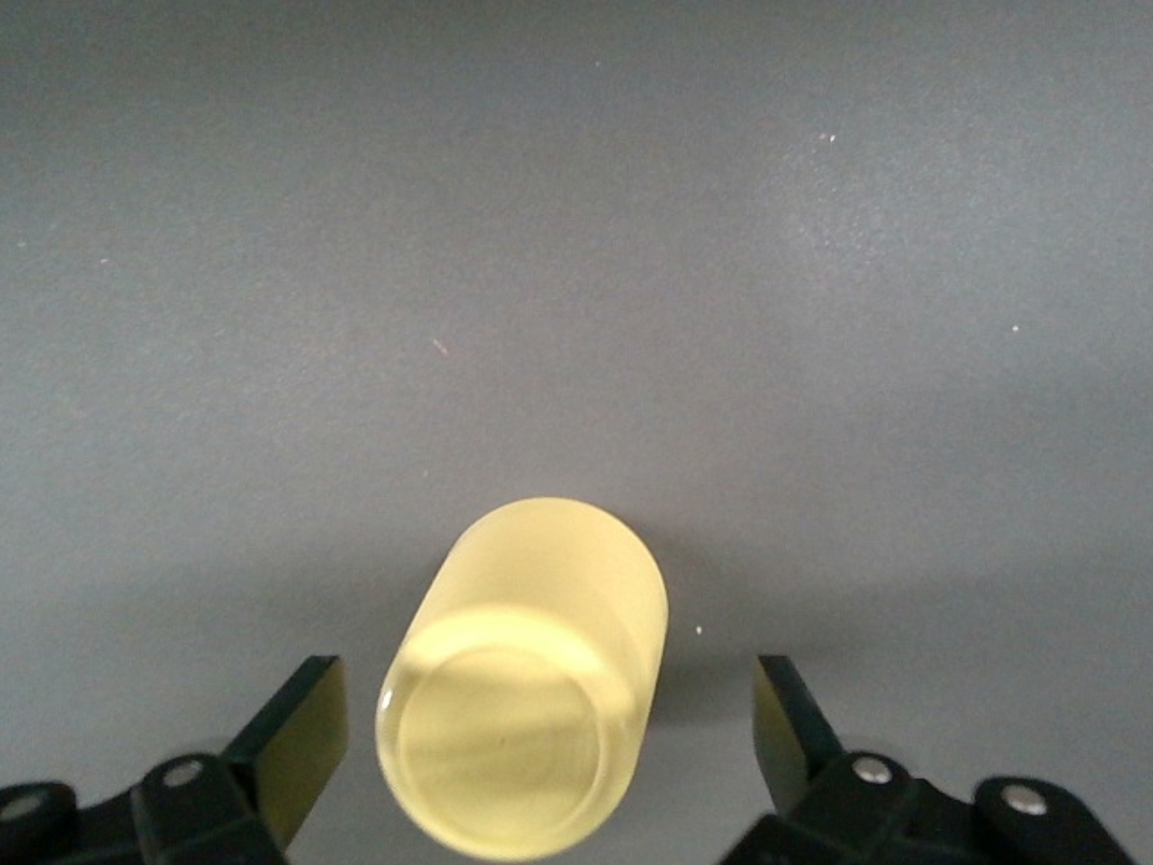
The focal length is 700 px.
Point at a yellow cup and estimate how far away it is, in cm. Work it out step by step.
Location: (514, 703)
Opposite edges: (401, 648), (647, 709)
Size in pixels = sqrt((647 - 401)**2 + (709 - 648)**2) = 253 px
Real size ~ 5.5 cm
Depth = focal length * real size / size in pixels = 700 * 5.5 / 253 = 15.2 cm
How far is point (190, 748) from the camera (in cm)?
23.9
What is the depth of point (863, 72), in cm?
21.0
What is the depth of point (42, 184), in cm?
22.5
